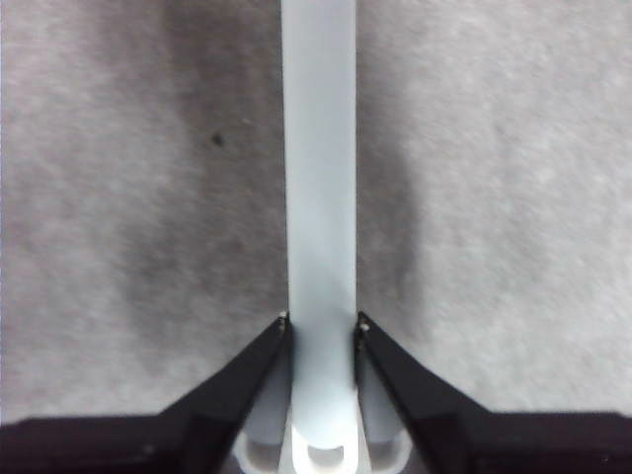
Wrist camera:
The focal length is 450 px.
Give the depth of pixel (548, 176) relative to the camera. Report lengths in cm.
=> approx. 16.8 centimetres
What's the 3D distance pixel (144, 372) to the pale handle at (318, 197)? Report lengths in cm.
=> approx. 7.9 centimetres
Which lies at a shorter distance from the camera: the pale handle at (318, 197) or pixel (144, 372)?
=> the pale handle at (318, 197)
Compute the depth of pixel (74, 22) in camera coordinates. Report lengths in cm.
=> approx. 14.0 centimetres
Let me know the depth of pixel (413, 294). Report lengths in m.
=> approx. 0.156 metres
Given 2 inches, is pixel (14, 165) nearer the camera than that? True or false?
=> false
